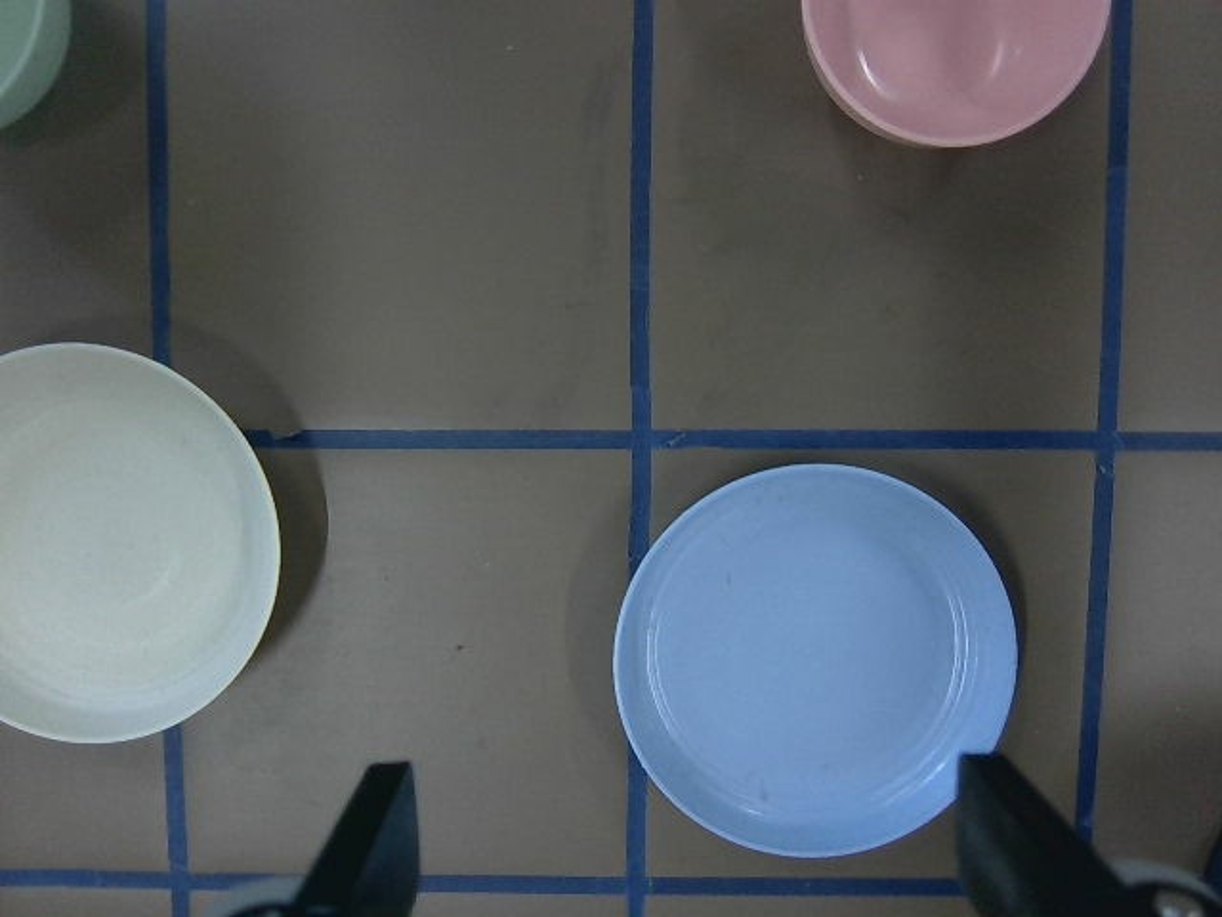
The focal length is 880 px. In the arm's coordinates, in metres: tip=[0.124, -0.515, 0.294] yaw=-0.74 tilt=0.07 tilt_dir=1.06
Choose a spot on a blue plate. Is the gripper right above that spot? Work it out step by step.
Blue plate: at (816, 650)
Spot straight below the gripper: (651, 561)
Offset right in the image ≈ 0.085 m
Offset up in the image ≈ -0.052 m
Image right, in the arm's axes = (cos(yaw), sin(yaw)) = (cos(-0.74), sin(-0.74)) = (0.738, -0.674)
Image up, in the arm's axes = (-sin(yaw), cos(yaw)) = (0.674, 0.738)
Move = offset right · image right + offset up · image up = 0.085 · (0.738, -0.674) + (-0.052) · (0.674, 0.738) = (0.028, -0.096) m
Goal = tip + move = (0.124, -0.515) + (0.028, -0.096) = (0.152, -0.611) m
Distance to move = √(0.028² + (-0.096)²) = 0.100 m
Lined up (within 0.02 m)? 0.100 ≥ 0.02, so no
